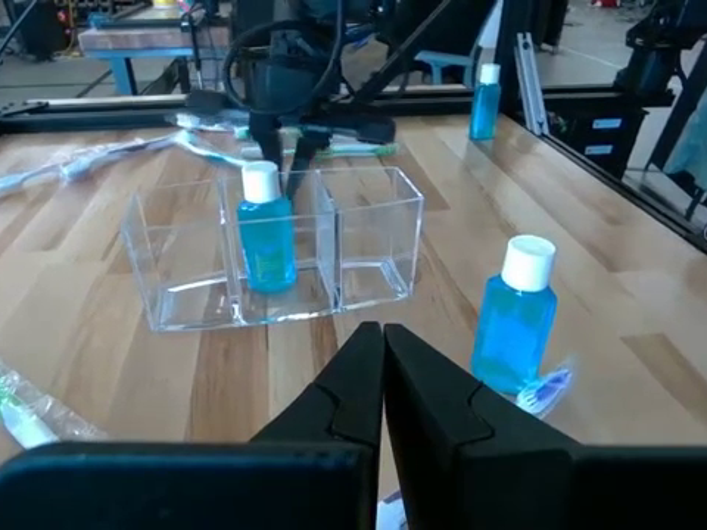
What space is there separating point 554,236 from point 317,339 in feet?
0.934

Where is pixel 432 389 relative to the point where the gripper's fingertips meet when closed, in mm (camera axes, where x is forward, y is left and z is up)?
(-36, -6, 1)

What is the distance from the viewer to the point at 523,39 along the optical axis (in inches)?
30.49

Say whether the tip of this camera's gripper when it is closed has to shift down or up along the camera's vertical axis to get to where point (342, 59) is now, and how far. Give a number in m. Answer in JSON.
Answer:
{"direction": "up", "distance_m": 0.179}

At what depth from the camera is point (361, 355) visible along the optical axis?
8.6 centimetres

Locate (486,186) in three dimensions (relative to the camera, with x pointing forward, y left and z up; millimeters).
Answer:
(596, -164, 97)

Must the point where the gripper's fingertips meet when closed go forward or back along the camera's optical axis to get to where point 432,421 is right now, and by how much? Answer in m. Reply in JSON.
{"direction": "back", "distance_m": 0.044}

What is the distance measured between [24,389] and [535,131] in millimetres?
757

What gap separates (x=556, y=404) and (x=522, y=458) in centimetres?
27.9

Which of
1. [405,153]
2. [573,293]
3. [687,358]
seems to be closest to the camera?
[687,358]

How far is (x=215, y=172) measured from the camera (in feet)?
1.957

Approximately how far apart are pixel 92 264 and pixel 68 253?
0.112 feet

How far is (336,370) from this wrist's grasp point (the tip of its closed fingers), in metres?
0.031

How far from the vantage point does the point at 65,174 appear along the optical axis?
0.561 m

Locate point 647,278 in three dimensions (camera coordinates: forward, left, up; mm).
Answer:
(431, -261, -13)

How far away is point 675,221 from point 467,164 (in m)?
0.255

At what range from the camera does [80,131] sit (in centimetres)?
73.4

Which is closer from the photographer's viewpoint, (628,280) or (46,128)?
(628,280)

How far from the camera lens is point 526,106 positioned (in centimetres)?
78.4

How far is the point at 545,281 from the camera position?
25.1cm

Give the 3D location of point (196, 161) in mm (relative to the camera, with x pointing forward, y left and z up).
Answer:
(628, 209, 138)

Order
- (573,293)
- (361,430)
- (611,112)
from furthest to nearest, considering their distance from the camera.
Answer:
1. (611,112)
2. (573,293)
3. (361,430)

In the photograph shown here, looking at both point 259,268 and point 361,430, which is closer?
point 361,430

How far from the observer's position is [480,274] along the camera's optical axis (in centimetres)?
42.5

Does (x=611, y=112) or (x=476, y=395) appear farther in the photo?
(x=611, y=112)

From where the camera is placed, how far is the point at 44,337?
0.334 meters

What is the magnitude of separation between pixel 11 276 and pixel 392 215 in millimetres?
332
